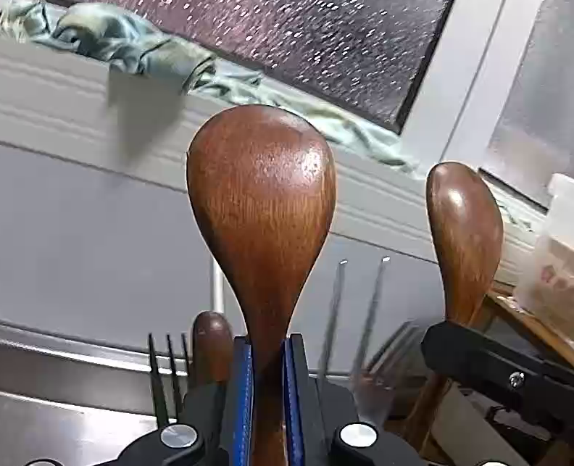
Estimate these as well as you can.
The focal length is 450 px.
**Question:** Work out how far the wooden spoon at (261, 235) is from point (318, 455). Report lengths in centimeters. Leave out the unit. If it isn't there, say skip.
**Answer:** 6

**Question:** Any idea how far point (51, 437) is from point (491, 123)? Report lengths in centimeters. Leave out the unit.
**Answer:** 48

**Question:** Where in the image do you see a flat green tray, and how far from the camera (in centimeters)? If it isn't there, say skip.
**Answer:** skip

